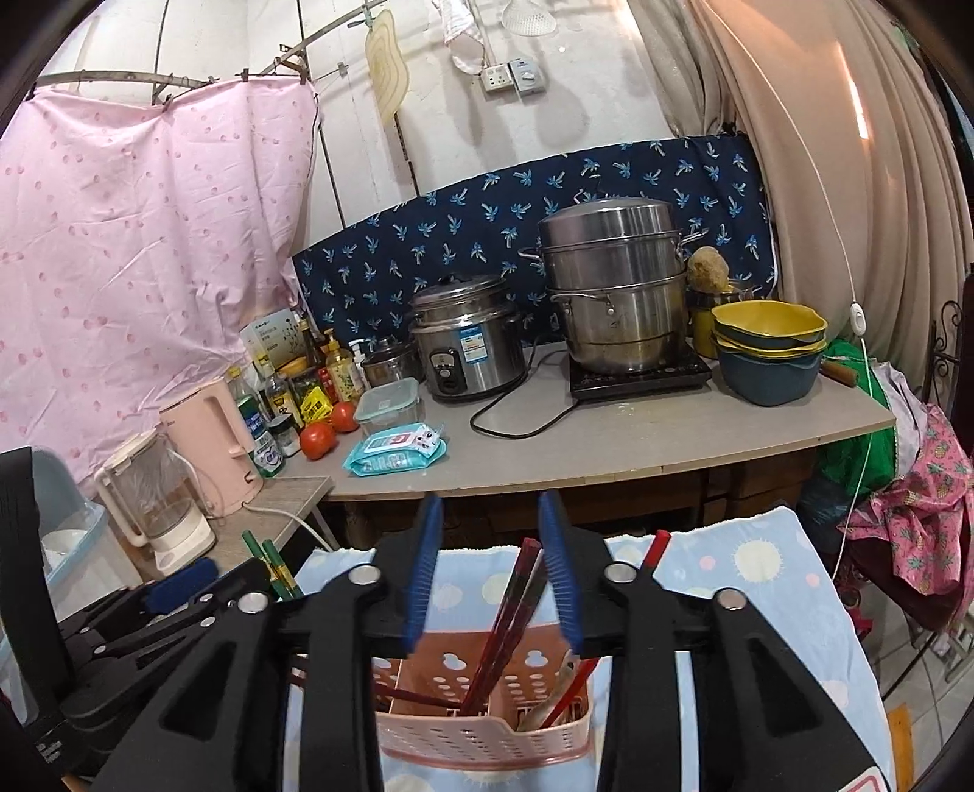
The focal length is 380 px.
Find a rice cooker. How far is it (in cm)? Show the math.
Location: (464, 328)
Endpoints: (419, 352), (520, 320)
Size in the image = sqrt((520 - 419)^2 + (352 - 320)^2) = 106 px
True size: about 23.7 cm
Depth = focal length * true size / size in the image = 380 * 23.7 / 106 = 85.0 cm
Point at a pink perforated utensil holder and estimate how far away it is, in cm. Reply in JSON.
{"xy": [427, 675], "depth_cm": 23.2}
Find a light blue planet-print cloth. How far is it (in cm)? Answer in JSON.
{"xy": [766, 557], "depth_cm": 31.8}
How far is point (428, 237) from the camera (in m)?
0.971
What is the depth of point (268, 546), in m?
0.217
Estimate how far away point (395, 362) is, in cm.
101.9
